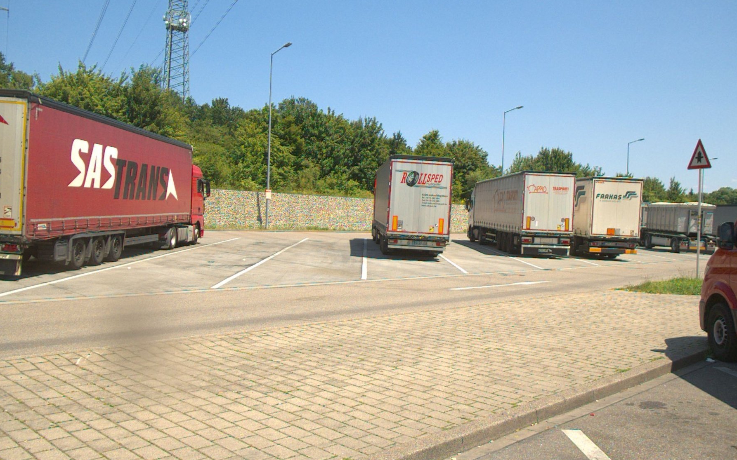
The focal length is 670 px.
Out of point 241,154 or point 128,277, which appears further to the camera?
point 241,154

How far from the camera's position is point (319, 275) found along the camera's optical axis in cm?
1948

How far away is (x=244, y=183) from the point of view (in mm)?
50259

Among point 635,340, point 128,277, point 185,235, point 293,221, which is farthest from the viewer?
point 293,221

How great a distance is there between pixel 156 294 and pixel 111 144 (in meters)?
6.85

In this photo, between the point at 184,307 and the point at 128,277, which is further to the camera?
the point at 128,277

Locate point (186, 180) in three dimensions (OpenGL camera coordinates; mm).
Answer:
(-7432, 1914, -27355)

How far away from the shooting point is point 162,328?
9.33m

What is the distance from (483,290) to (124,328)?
9.05 meters

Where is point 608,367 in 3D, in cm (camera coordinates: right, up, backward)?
(255, -139, -705)

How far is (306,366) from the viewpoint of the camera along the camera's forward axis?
6.62 meters

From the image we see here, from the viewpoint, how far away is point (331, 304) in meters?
12.5

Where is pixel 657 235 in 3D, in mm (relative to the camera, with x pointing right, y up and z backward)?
(21445, -438, -49140)

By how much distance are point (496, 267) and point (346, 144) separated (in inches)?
1405

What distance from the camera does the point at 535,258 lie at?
31524mm

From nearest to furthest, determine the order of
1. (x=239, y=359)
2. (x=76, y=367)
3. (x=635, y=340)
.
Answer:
1. (x=76, y=367)
2. (x=239, y=359)
3. (x=635, y=340)

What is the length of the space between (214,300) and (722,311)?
884 cm

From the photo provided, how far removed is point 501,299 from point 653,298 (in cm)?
310

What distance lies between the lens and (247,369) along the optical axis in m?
6.47

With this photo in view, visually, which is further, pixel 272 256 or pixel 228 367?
pixel 272 256

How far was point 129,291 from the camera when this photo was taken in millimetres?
14517

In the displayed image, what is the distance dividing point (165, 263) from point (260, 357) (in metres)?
14.7

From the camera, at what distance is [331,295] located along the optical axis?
1420 cm
